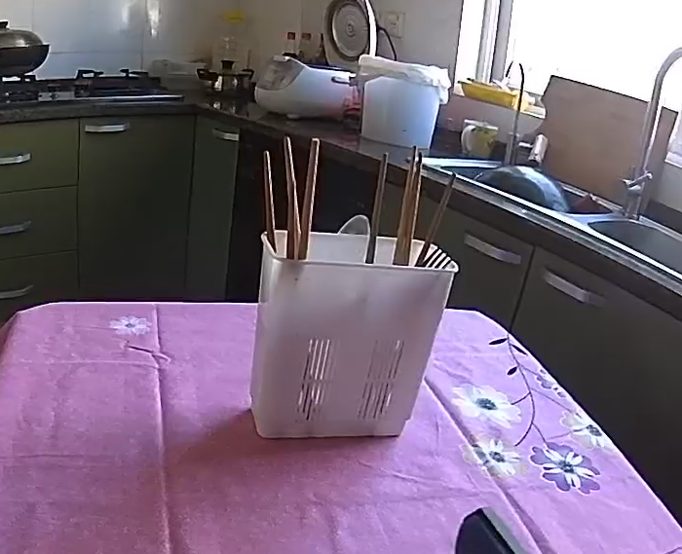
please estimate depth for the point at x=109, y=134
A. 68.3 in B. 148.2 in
A

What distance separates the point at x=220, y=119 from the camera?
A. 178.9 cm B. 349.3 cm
A

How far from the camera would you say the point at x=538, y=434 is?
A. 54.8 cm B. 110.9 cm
A

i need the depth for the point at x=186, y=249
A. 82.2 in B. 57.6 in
A

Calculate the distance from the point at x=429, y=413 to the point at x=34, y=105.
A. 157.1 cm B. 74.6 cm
A

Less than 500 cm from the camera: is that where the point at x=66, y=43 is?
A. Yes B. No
A

